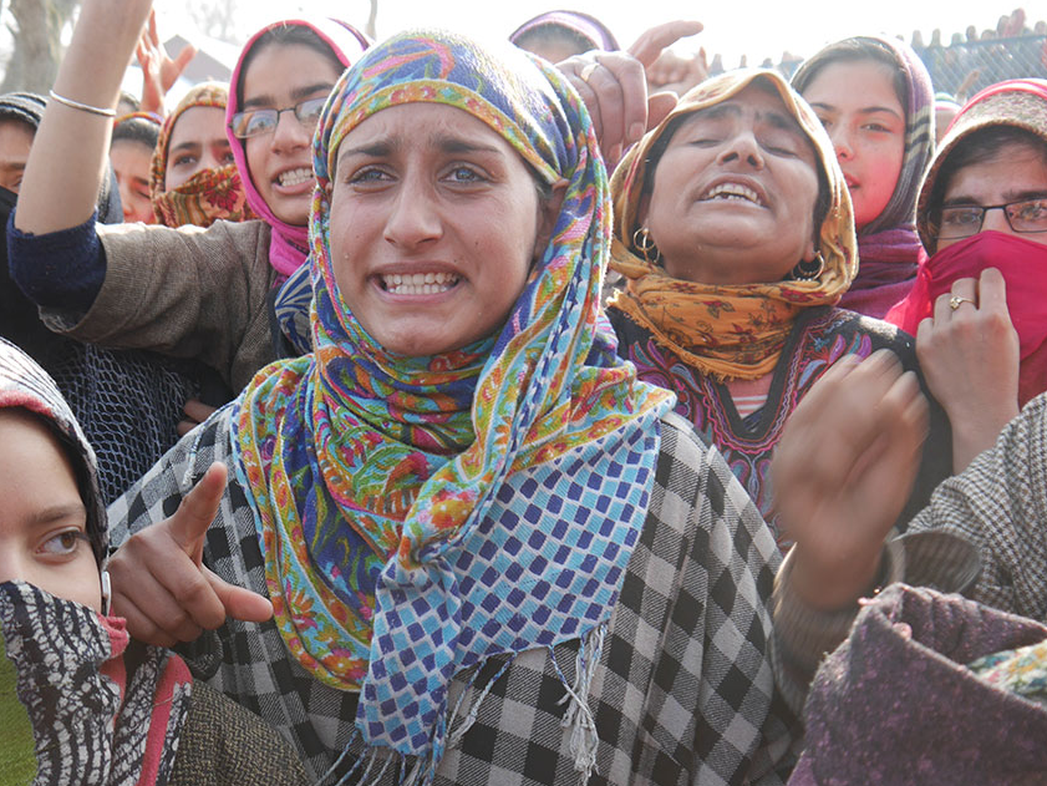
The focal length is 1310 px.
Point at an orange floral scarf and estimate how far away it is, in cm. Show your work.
Pixel: (715, 307)
Opposite edges: (712, 375), (751, 71)
Apparent span = sqrt((751 - 712)^2 + (375 - 71)^2) = 306 px
Actual span ≈ 31.3 cm
Depth = focal length * actual span / apparent span = 1310 * 31.3 / 306 = 134.0 cm
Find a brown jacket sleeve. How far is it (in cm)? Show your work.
Pixel: (186, 295)
Opposite edges: (46, 313), (270, 300)
Apparent span = sqrt((270 - 46)^2 + (313 - 300)^2) = 224 px
Actual span ≈ 24.1 cm
Depth = focal length * actual span / apparent span = 1310 * 24.1 / 224 = 140.9 cm
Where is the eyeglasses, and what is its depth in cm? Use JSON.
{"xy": [1014, 214], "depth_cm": 135.5}
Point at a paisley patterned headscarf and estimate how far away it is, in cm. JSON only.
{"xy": [453, 437], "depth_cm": 110.0}
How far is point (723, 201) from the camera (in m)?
1.327
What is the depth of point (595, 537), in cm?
105.0
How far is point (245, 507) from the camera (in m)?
1.131
